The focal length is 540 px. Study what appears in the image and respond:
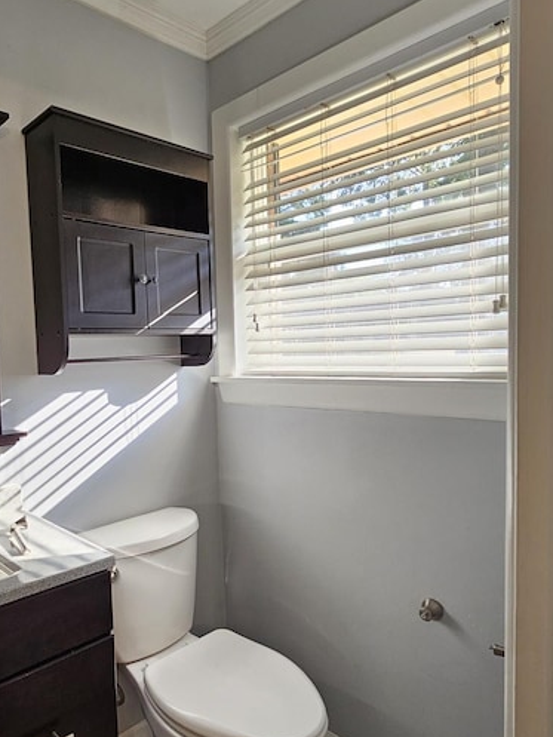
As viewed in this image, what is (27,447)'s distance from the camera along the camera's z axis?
1445 millimetres

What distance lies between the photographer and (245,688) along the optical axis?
4.39 feet

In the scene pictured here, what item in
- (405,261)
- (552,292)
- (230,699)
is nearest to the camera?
(552,292)

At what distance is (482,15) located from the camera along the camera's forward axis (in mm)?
1388

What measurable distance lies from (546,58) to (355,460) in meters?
1.22

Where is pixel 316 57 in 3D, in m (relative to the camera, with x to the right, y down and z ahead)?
(0.10, -0.90, 1.64)

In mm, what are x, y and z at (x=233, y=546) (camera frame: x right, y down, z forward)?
(-164, 649, 1934)

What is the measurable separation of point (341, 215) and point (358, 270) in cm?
17

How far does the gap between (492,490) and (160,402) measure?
3.29ft

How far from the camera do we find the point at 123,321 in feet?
4.97

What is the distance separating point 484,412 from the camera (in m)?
1.37

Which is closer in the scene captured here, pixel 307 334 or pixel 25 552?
pixel 25 552

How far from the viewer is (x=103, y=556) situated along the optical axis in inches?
41.6

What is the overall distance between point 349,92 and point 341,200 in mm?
300

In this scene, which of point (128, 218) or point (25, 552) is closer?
point (25, 552)

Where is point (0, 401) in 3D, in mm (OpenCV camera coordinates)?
(-749, 90, 1381)

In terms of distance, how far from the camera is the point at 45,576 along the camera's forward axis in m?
0.96

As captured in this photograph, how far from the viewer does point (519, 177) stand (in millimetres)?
539

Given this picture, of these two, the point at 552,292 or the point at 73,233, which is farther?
the point at 73,233

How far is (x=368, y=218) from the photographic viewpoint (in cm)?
161

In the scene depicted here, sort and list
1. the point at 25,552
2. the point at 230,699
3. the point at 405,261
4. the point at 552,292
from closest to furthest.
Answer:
the point at 552,292, the point at 25,552, the point at 230,699, the point at 405,261

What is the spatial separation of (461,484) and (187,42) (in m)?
1.63

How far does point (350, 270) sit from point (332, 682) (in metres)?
1.28
